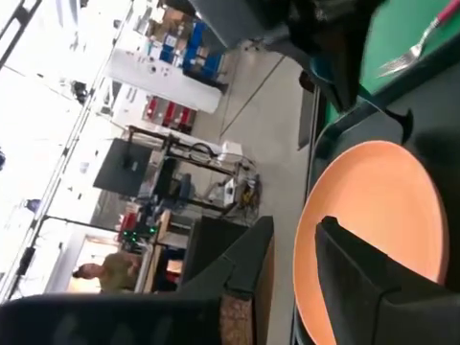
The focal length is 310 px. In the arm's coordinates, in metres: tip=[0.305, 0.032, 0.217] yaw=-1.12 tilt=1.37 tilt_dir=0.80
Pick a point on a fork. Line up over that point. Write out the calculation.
Fork: pixel (401, 62)
Going straight down, the gripper lands: right of the picture
Error right in the picture ≈ 0.012 m, after correcting for the viewing angle (in raw pixels, the point is left of the landing spot)
Error up in the picture ≈ 0.358 m
Picture right, in the arm's axes = (cos(yaw), sin(yaw)) = (cos(-1.12), sin(-1.12)) = (0.436, -0.900)
Picture up, in the arm's axes = (-sin(yaw), cos(yaw)) = (0.900, 0.436)
Move = error right × picture right + error up × picture up = 0.012 × (0.436, -0.900) + 0.358 × (0.900, 0.436) = (0.327, 0.145) m
New position = tip + move = (0.305, 0.032) + (0.327, 0.145) = (0.632, 0.177) m
Distance to move = √(0.327² + 0.145²) = 0.358 m
Already lined up (within 0.02 m)? 0.358 ≥ 0.02, so no
